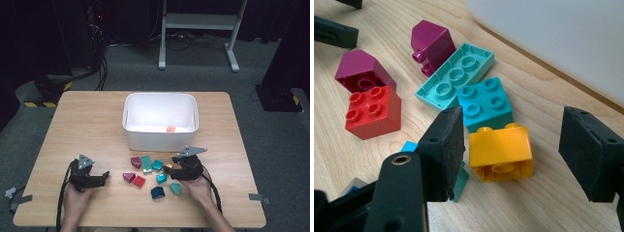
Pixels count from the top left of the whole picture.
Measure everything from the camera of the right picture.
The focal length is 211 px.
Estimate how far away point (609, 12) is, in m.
0.10
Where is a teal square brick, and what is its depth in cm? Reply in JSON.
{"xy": [484, 109], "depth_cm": 13.6}
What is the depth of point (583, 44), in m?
0.12
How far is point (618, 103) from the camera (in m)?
0.13
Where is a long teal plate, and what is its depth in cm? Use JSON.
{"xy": [455, 82], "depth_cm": 16.3}
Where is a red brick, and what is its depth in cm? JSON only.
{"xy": [373, 111], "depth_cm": 15.2}
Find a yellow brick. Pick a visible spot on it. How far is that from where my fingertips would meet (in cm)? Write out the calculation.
Where the fingertips would meet: at (512, 128), depth ≈ 11.2 cm
Yellow brick: at (500, 153), depth ≈ 10.6 cm
Ahead = object depth - fingertip depth = 10.6 - 11.2 = -0.6 cm
Right of the fingertips ≈ -0.6 cm
Down from the fingertips ≈ 1.2 cm
Distance = sqrt(ahead^2 + right^2 + down^2) = sqrt((-0.6)^2 + (-0.6)^2 + 1.2^2) = 1.5 cm
